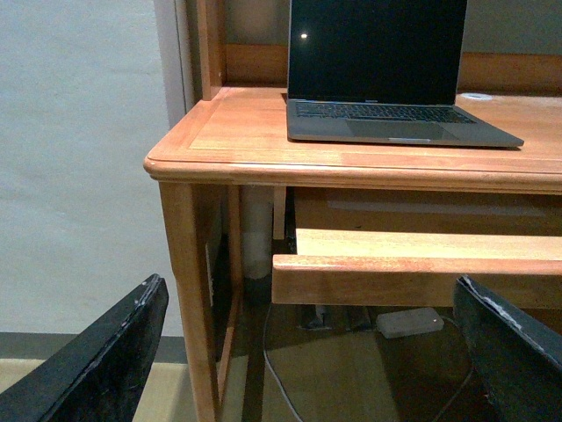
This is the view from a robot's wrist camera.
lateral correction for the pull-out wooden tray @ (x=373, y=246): Right
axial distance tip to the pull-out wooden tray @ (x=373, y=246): 9.5 inches
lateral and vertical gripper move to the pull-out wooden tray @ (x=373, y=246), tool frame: Right 3.7 inches, down 6.1 inches
